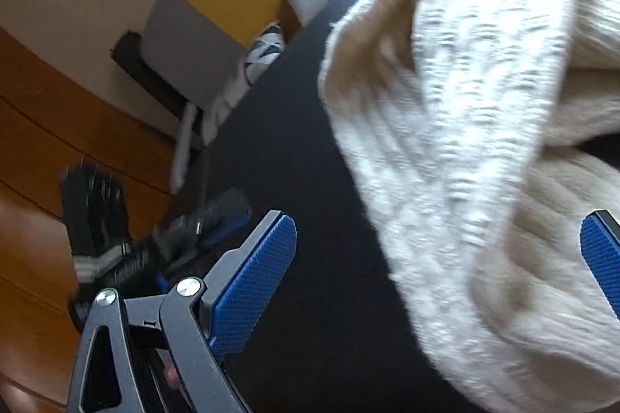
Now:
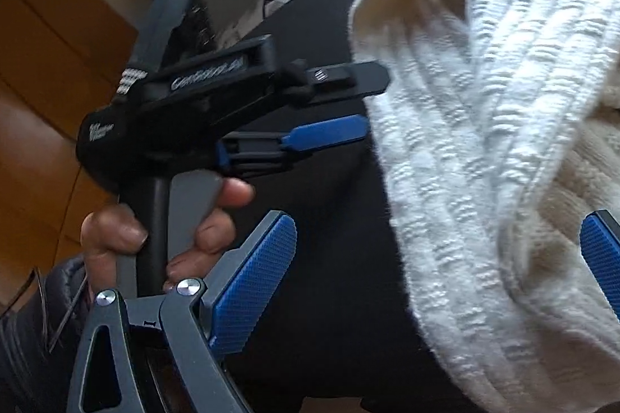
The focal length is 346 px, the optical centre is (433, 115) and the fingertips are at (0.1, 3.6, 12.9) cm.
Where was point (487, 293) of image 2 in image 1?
[480, 326]
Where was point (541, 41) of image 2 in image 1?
[480, 103]
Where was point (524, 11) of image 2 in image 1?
[465, 70]
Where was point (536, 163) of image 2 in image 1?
[488, 225]
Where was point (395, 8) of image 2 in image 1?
[359, 71]
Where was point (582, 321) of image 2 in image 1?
[558, 343]
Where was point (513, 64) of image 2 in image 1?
[459, 131]
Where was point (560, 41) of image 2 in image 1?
[497, 101]
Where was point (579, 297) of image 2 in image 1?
[551, 325]
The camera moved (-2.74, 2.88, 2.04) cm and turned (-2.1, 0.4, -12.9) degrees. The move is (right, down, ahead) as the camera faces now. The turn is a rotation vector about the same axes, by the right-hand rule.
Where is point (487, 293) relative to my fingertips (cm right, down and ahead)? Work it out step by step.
Same point in image 1: (480, 326)
Lens distortion: too large to triangulate
Depth by eye ≈ 15.3 cm
Right of the camera ≈ 2.7 cm
Down from the camera ≈ 8.8 cm
From the fingertips = (right, down, depth) - fingertips = (2.7, 8.8, 15.3) - (0.1, 3.6, 12.9) = (2.6, 5.2, 2.4) cm
Between the fingers? no
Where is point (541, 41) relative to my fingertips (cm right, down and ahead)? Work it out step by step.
Same point in image 1: (480, 103)
Lens distortion: too large to triangulate
Depth by eye ≈ 16.7 cm
Right of the camera ≈ 5.5 cm
Down from the camera ≈ -3.8 cm
From the fingertips = (right, down, depth) - fingertips = (5.5, -3.8, 16.7) - (0.1, 3.6, 12.9) = (5.4, -7.4, 3.8) cm
Between the fingers? no
